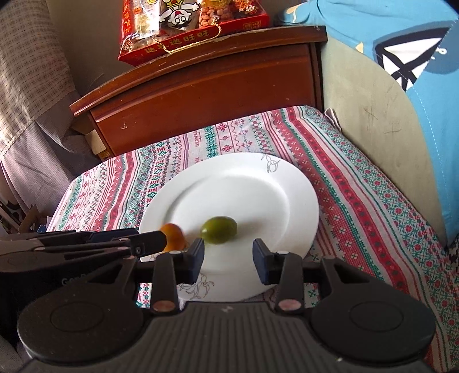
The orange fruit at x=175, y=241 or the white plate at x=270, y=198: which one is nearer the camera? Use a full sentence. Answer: Measured from the camera, the closer of the orange fruit at x=175, y=241 and the white plate at x=270, y=198 is the orange fruit.
